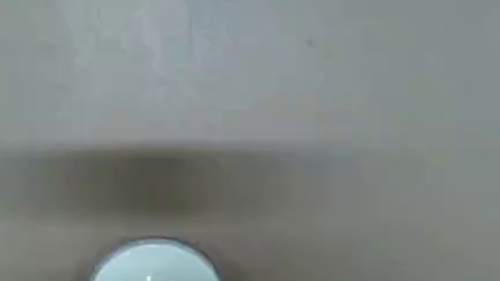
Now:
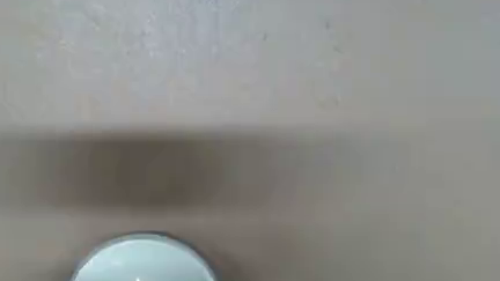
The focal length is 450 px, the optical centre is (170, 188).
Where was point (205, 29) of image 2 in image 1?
[203, 51]
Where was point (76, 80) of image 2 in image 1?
[89, 100]
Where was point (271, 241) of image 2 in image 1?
[270, 241]
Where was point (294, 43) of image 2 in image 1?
[284, 61]
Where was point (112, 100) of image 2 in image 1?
[121, 117]
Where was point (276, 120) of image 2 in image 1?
[270, 131]
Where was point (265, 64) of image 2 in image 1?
[259, 81]
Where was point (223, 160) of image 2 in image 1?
[224, 168]
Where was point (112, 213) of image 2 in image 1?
[124, 220]
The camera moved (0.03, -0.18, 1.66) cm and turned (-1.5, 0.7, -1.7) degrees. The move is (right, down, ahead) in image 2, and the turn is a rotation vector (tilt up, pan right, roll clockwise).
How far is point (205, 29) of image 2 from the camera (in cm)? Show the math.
In image 1: (203, 51)
Lens distortion: small
Without the rotation = (203, 51) rotated by (1.5, -0.7, 1.7) degrees = (202, 39)
Disparity in y = 39 - 29 = 10 px
Pixels from centre = 39 - 188 = -149 px
Depth = (focal length * move down - pixels from centre * move ahead) / disparity = (450 * (-0.18) - (-149) * 1.66) / 10 = (-81 - (-247.34)) / 10 = 166.34 / 10 = 16.6 cm
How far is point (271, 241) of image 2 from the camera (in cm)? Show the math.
In image 1: (270, 241)
Lens distortion: small
Without the rotation = (270, 241) rotated by (1.5, -0.7, 1.7) degrees = (263, 232)
Disparity in y = 232 - 241 = -9 px, too small to triangulate
Depth by eye ~ 17.8 cm
